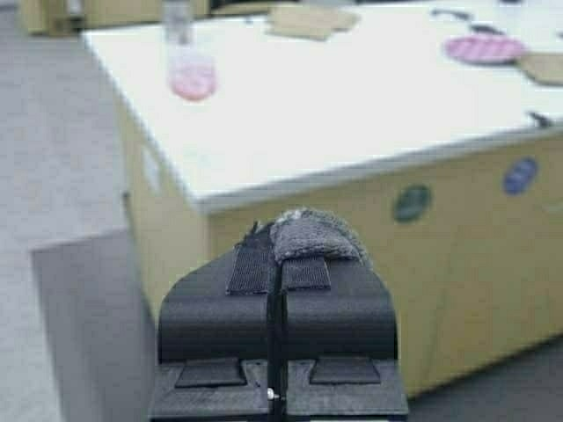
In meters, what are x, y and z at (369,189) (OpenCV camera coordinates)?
(0.119, -0.018, 1.033)

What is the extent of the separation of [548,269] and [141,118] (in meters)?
1.09

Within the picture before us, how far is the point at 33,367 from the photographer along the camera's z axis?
1601 mm

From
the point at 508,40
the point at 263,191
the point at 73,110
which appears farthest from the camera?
the point at 73,110

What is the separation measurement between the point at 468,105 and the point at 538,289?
2.049 feet

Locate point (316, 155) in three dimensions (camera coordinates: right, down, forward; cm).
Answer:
(2.1, -7.5, 97.4)

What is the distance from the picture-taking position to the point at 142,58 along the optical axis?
134.9 centimetres

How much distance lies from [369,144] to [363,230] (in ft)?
0.56

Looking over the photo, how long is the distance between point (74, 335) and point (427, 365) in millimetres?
1031

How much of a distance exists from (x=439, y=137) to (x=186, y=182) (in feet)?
1.56

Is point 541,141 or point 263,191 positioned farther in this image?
point 541,141

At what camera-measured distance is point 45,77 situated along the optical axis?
3284 millimetres

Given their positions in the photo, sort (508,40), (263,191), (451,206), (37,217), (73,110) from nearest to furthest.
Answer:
(263,191) < (451,206) < (508,40) < (37,217) < (73,110)

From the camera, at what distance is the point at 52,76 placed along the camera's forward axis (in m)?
3.31

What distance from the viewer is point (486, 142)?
3.561 feet

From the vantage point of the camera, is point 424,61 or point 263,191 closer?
point 263,191

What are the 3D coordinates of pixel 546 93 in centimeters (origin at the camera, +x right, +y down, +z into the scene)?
(54.0, -23.6, 126.2)

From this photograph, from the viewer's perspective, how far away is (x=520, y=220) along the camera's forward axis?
131.2 centimetres

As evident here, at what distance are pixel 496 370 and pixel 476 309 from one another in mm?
335

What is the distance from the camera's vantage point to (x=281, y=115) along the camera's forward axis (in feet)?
3.64

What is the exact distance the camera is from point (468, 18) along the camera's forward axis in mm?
1775

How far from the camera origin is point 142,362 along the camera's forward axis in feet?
5.30
